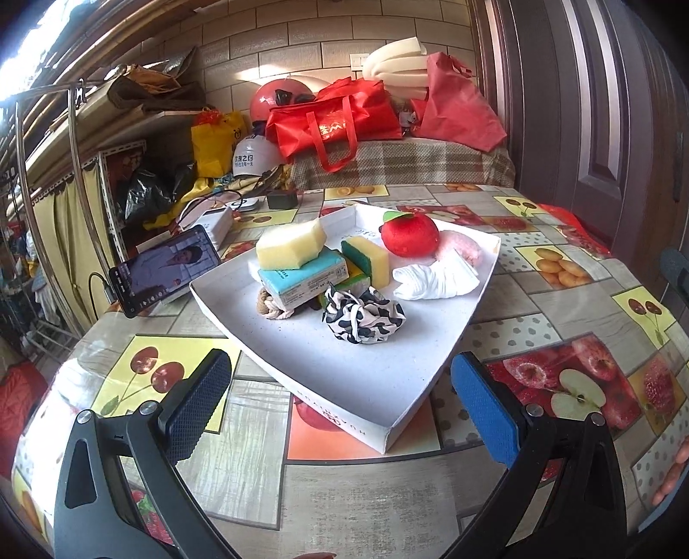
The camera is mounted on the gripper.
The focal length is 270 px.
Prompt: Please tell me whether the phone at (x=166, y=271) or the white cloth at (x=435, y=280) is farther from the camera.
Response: the phone

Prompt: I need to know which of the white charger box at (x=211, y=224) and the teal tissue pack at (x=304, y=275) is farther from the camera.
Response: the white charger box

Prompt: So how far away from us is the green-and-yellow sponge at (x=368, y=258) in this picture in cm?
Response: 26.5 centimetres

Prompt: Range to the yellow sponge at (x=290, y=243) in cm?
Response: 22.5 centimetres

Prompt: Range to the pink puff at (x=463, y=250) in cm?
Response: 28.0 centimetres

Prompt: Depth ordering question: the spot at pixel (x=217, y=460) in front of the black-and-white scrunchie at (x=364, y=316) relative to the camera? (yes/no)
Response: yes

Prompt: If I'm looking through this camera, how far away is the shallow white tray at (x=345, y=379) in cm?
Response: 19.5 centimetres

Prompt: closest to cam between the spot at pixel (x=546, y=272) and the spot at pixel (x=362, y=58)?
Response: the spot at pixel (x=546, y=272)

